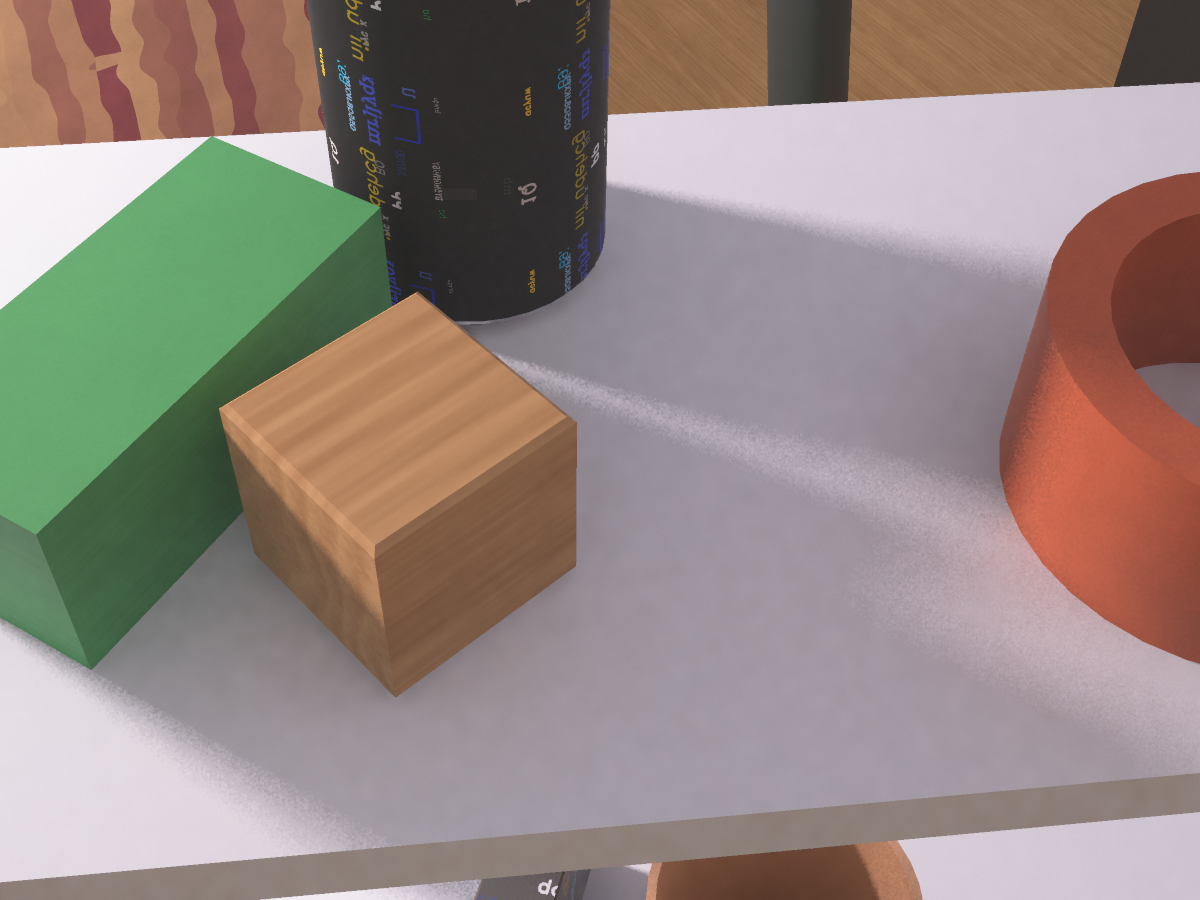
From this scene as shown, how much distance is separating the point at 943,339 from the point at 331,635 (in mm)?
163

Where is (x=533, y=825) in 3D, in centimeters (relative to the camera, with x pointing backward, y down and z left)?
(-29.9, 7.0, 1.2)

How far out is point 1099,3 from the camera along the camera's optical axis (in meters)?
3.057

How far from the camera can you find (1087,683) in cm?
32.2

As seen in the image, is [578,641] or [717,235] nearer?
[578,641]

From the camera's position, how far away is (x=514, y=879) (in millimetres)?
535

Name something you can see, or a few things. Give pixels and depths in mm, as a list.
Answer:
- cube (406,488): 290 mm

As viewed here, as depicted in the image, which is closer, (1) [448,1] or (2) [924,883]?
(1) [448,1]

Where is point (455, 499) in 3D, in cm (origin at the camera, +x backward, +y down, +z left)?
(-29.0, 0.9, 2.6)

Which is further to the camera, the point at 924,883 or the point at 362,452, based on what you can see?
the point at 924,883

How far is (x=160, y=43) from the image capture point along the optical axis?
4.764 feet

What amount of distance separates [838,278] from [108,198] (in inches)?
7.44

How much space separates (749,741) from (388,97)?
15.1cm

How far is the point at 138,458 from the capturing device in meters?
0.305

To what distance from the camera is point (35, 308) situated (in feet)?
1.066

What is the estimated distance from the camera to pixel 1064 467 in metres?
0.322

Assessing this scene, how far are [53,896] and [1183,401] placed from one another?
0.267 m

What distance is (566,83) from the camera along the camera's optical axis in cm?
34.0
